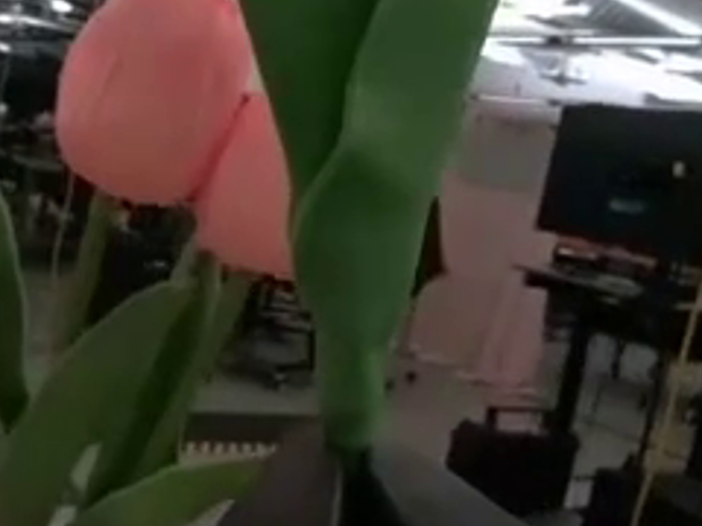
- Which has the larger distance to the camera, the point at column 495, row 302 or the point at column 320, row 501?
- I'd go with the point at column 495, row 302.
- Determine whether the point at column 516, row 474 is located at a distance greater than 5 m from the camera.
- No.
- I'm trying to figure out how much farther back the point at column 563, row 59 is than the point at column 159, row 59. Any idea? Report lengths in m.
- It's 4.88 m deeper.
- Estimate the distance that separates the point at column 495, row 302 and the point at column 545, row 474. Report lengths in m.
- Around 1.84 m.
